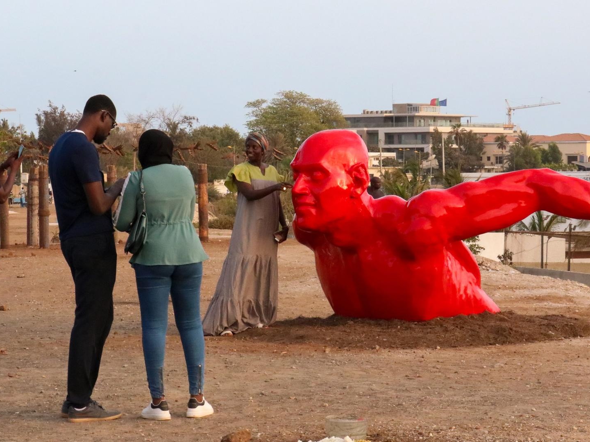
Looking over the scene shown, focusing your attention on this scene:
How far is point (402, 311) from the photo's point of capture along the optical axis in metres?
9.19

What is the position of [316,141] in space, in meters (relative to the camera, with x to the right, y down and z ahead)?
(0.19, -0.70, 8.82)

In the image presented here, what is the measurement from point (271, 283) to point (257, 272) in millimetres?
182

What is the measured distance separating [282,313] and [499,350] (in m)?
3.73

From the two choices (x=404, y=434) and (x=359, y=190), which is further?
(x=359, y=190)

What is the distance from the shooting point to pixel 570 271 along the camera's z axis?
2304cm

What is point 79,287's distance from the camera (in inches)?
233

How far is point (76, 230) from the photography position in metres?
5.89

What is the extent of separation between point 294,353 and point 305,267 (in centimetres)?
907

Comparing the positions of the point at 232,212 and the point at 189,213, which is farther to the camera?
the point at 232,212

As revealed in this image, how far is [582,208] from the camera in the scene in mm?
8405

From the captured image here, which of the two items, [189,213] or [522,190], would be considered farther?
[522,190]

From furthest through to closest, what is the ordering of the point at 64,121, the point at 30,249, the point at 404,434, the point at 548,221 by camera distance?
the point at 64,121
the point at 548,221
the point at 30,249
the point at 404,434

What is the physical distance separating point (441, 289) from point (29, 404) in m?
4.13

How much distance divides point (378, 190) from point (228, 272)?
3.15 meters

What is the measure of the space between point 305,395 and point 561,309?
599cm

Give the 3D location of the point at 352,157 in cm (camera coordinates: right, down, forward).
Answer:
(51, -56, 876)

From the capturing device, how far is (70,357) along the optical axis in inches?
233

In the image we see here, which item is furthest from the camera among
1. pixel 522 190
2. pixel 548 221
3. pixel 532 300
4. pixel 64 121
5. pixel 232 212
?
pixel 64 121

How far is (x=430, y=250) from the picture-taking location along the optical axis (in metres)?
8.75

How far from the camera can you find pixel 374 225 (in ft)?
29.0

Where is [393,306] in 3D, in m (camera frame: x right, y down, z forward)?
(0.91, 0.79, 9.17)

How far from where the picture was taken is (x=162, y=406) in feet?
19.1
